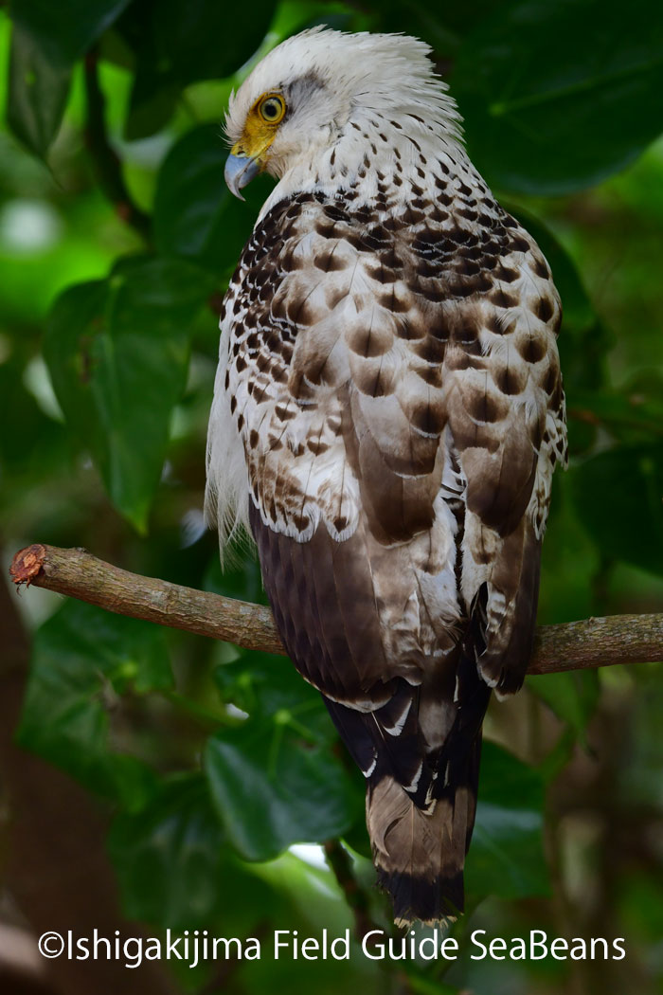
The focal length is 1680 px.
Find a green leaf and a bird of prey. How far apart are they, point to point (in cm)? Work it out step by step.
Green leaf: at (125, 369), depth ≈ 105.8 cm
Bird of prey: at (385, 429), depth ≈ 87.2 cm
Gap in the image plane ≈ 16.4 cm
Depth gap = 105.8 − 87.2 = 18.6 cm
Straight-line distance = √(gap in the image plane² + depth gap²) = √(16.4² + 18.6²) = 24.8 cm
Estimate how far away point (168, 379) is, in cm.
104.6
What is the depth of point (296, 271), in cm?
90.6
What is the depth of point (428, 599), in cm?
85.8
